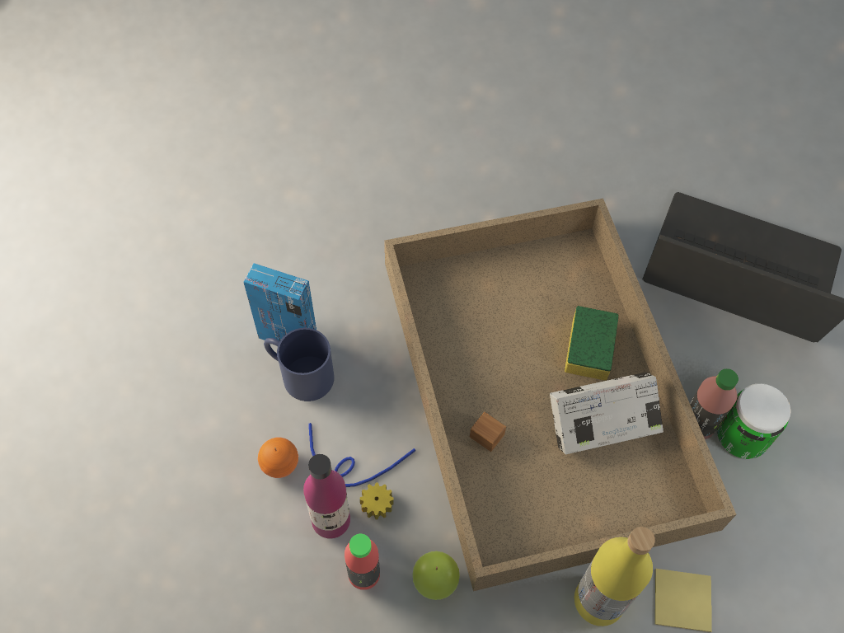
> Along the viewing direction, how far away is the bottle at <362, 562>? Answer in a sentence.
The camera sees the bottle at <362, 562> at a depth of 1.34 m.
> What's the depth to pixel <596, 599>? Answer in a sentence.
Seen from the camera, pixel <596, 599> lies at a depth of 1.33 m.
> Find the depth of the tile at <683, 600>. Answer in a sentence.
Relative to the camera, the tile at <683, 600> sits at a depth of 1.44 m.
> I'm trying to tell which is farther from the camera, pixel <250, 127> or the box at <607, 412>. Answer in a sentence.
Of pixel <250, 127> and the box at <607, 412>, the more distant from the viewpoint is pixel <250, 127>.
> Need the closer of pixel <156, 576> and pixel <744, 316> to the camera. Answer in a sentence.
Of pixel <156, 576> and pixel <744, 316>, the lower depth value goes to pixel <156, 576>.
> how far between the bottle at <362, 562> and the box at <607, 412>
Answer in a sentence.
Going straight from the bottle at <362, 562> to the box at <607, 412> covers 0.46 m.
